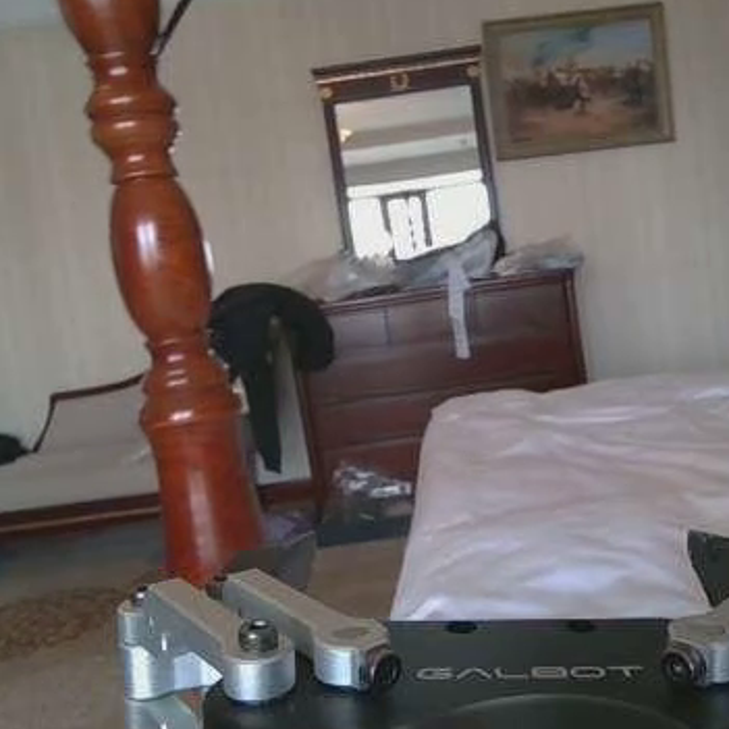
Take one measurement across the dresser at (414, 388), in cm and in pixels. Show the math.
True size ≈ 115.5 cm
Edges: (302, 407), (583, 360)
Size in the image = √((583 − 302)² + (407 − 360)²) = 285 px
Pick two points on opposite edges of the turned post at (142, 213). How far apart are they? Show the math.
True size ≈ 6.5 cm
Edges: (111, 220), (190, 204)
Size in the image = √((190 − 111)² + (220 − 204)²) = 81 px
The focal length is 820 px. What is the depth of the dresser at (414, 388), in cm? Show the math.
Depth = focal length × true size / size in the image = 820 × 115.5 / 285 = 332.3 cm
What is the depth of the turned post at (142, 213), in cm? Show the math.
Depth = focal length × true size / size in the image = 820 × 6.5 / 81 = 65.8 cm
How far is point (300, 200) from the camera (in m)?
3.718
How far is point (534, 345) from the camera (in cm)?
330.4
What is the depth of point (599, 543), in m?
0.798
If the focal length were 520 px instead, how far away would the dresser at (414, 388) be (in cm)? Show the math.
Depth = focal length × true size / size in the image = 520 × 115.5 / 285 = 210.7 cm
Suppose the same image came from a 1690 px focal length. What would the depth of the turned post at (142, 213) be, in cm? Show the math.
Depth = focal length × true size / size in the image = 1690 × 6.5 / 81 = 135.6 cm
